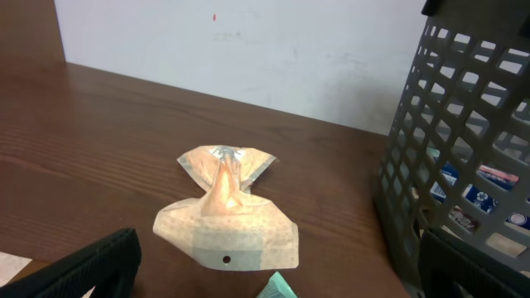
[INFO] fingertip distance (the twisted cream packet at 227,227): 6.8 inches
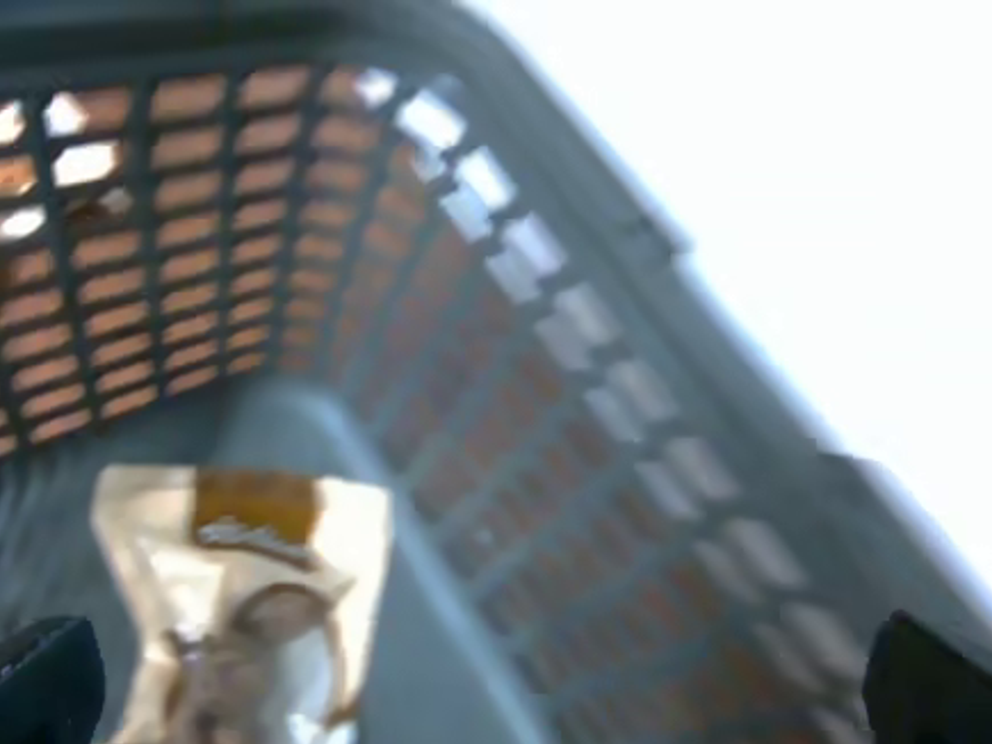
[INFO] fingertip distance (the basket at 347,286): 11.6 inches
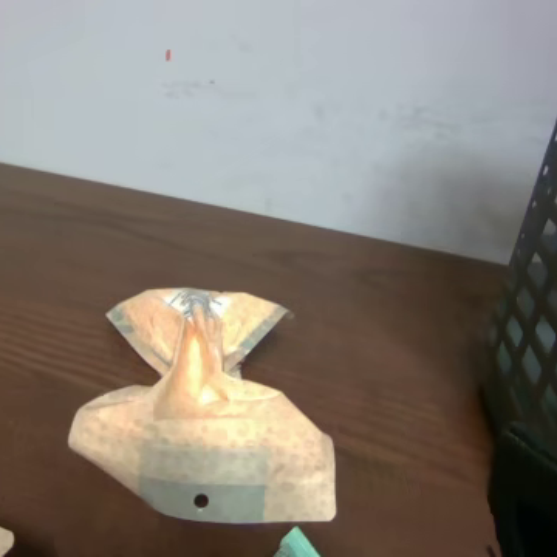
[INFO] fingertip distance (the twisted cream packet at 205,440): 6.9 inches
